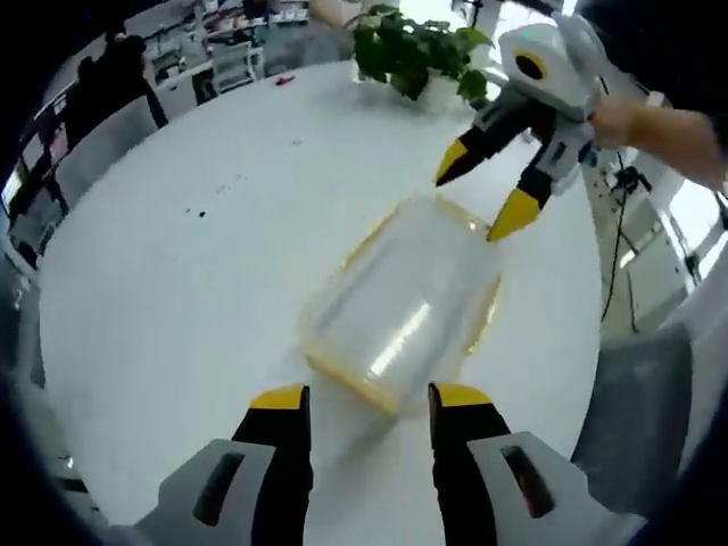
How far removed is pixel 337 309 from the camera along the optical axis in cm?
22.7

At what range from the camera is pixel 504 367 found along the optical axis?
0.215 meters

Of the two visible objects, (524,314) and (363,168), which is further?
(363,168)

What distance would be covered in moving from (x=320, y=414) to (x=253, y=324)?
4.17 inches

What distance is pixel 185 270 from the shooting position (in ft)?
0.758

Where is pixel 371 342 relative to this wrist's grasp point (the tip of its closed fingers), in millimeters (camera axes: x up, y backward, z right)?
(-12, -89, 4)

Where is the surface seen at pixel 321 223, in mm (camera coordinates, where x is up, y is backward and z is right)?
(62, -284, -58)

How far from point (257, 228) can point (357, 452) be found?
10.50 inches

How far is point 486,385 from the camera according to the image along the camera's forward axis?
20.5cm

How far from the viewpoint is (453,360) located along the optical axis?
0.702 feet

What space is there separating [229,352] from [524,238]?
1.366ft

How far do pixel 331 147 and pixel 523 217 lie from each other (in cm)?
34.0

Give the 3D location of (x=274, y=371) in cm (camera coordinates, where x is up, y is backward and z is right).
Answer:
(-8.7, -19.4, -8.6)

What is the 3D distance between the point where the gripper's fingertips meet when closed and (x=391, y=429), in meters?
0.102

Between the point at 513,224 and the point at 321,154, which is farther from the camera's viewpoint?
the point at 321,154

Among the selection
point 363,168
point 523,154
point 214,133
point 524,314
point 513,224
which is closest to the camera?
point 513,224

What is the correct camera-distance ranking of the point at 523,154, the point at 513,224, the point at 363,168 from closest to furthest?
the point at 513,224, the point at 363,168, the point at 523,154

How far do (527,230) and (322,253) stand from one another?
0.319 metres

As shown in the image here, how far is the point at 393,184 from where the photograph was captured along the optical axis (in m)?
0.335

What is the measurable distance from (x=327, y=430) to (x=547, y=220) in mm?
475

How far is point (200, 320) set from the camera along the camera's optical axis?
0.205m

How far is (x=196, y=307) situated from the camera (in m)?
0.211

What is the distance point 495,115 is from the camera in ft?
0.515

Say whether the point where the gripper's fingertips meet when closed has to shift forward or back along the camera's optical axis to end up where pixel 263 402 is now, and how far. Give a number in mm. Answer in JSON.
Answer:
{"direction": "back", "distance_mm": 39}

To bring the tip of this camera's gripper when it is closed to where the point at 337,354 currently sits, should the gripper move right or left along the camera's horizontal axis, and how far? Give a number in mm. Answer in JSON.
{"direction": "left", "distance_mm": 26}

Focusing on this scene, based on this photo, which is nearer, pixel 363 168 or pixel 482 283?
pixel 482 283

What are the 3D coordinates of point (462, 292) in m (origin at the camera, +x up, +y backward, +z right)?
(-0.020, -0.252, 0.102)
